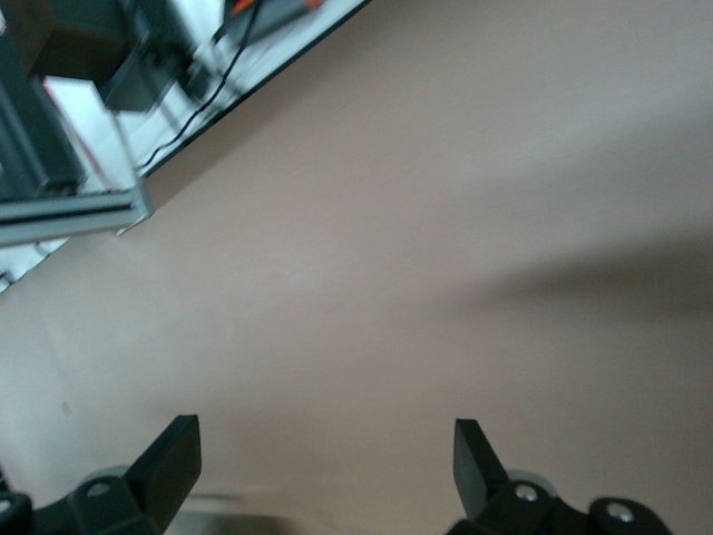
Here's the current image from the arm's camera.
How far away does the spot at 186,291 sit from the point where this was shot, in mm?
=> 542
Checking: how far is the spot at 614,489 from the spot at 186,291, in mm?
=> 482
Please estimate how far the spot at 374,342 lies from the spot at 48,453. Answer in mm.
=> 1061
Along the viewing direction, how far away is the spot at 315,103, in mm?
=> 368
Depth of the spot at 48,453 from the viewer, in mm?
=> 1027
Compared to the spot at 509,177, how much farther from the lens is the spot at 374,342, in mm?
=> 98
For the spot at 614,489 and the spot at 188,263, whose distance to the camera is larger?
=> spot at 188,263
